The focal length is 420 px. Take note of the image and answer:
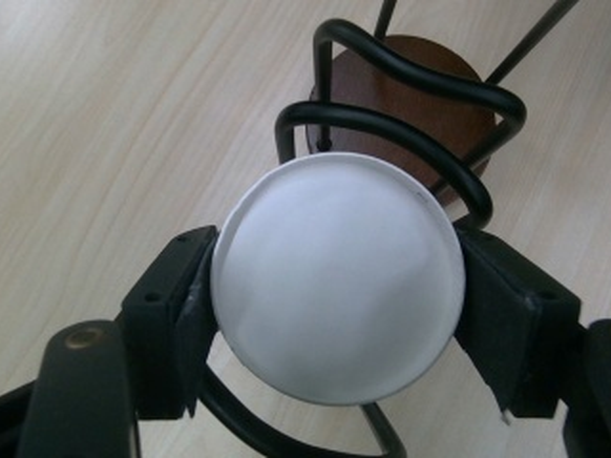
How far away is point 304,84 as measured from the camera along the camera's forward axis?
0.25m

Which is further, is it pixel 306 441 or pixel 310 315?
pixel 306 441

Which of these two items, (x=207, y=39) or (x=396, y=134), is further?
(x=207, y=39)

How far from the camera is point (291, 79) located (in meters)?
0.25

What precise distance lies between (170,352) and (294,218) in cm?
3.3

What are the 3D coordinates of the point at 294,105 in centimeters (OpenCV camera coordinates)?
(-0.3, -3.5, 11.8)

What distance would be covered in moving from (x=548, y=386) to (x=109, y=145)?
0.811ft

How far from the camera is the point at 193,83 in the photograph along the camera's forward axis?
0.821ft

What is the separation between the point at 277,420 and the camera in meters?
0.22

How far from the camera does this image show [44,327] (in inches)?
8.97

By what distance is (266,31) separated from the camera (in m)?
0.26

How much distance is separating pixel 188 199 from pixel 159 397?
0.598 feet

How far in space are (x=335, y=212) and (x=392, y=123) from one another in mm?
43

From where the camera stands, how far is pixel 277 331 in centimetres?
8.0

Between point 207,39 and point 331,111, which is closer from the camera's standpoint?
point 331,111

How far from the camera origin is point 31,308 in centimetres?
22.9

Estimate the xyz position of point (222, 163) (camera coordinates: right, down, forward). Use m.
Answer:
(-0.049, -0.039, 0.243)

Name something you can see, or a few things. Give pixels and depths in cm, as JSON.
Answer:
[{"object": "top cup", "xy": [338, 277], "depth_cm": 8.0}]
